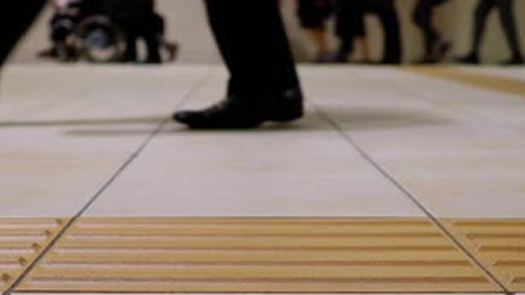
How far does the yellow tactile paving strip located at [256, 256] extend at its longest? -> 1.4 ft
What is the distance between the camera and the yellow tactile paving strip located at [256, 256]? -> 4.9 ft
